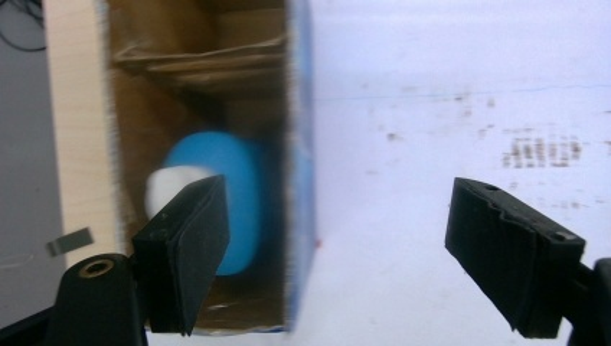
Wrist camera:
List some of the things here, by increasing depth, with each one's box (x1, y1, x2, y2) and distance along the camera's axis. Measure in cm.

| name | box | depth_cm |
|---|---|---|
| blue and white object | [146, 131, 264, 275] | 16.7 |
| cardboard box | [101, 0, 316, 333] | 19.9 |

